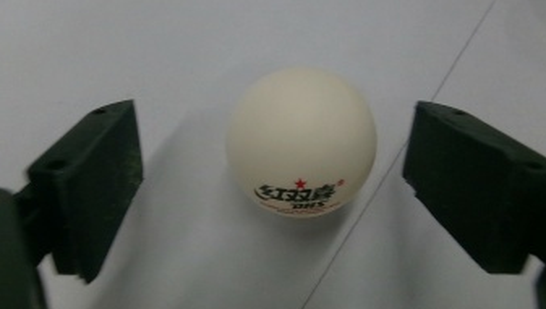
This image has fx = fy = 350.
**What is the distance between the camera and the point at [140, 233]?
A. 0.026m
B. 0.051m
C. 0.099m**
C

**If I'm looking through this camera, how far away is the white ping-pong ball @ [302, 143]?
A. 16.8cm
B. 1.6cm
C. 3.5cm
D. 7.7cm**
D

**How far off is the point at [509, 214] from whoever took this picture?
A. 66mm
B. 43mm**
A

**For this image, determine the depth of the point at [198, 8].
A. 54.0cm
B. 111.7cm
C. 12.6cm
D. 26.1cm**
C

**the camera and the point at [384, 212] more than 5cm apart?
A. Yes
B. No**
A

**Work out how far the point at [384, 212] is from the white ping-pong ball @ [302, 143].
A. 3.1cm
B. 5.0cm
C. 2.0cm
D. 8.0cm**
B

